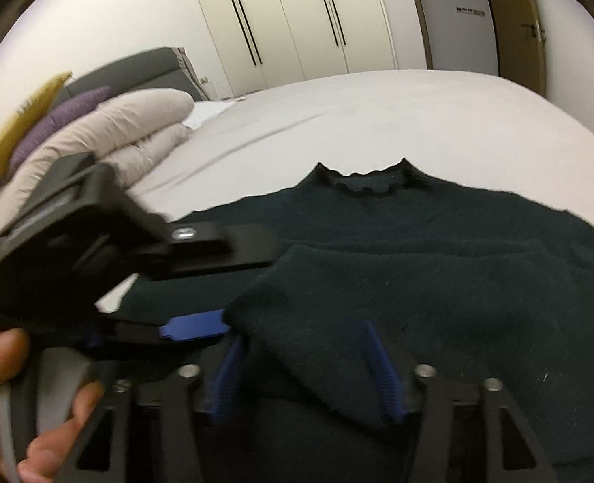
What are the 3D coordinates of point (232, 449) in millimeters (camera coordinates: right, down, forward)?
(-33, 102, 88)

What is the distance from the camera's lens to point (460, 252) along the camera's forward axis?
0.468ft

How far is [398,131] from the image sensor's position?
0.356m

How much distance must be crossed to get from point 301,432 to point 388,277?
10.0 cm

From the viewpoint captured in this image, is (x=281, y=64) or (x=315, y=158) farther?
(x=281, y=64)

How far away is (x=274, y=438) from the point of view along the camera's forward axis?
92 millimetres

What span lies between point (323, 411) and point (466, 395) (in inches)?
2.66

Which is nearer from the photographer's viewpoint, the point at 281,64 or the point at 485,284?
the point at 485,284

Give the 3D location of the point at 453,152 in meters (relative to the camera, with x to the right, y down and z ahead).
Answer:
(0.209, -0.124, 0.270)

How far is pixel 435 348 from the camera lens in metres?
0.106

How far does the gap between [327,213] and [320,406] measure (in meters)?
0.154

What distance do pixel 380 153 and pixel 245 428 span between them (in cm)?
33.3

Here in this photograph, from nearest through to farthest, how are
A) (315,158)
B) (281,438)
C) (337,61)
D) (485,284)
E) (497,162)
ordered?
(281,438) → (485,284) → (497,162) → (315,158) → (337,61)

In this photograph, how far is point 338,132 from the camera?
0.413 metres

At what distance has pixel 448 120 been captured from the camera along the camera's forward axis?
36.4cm

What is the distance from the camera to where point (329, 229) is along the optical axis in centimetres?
19.7

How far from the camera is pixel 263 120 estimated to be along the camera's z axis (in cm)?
65.0
